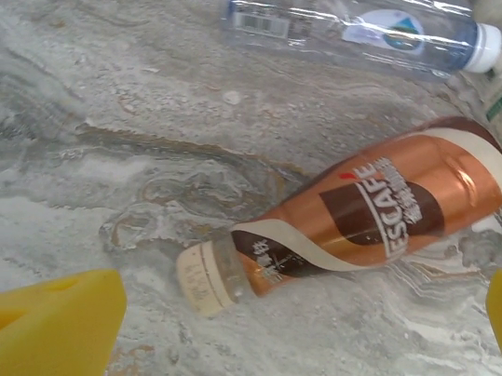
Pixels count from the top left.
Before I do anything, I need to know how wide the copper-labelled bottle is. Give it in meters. 0.048
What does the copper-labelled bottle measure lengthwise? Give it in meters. 0.160
